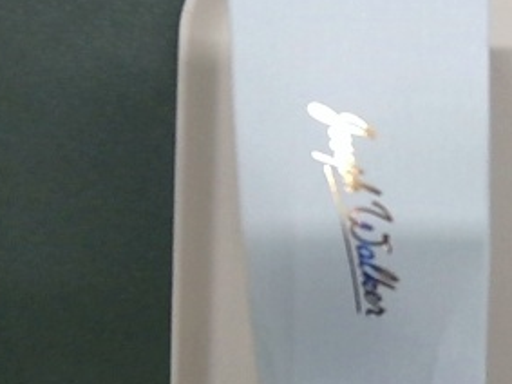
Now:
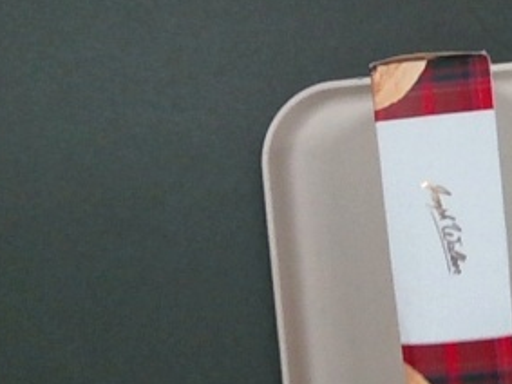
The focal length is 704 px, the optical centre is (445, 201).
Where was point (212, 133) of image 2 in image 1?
out of view
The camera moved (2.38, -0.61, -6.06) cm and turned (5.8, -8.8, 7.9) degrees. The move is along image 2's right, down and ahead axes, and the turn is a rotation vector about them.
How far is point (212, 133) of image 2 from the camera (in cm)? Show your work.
Match in image 1: out of view, so can't triangulate
Depth by eye ~ 30.2 cm
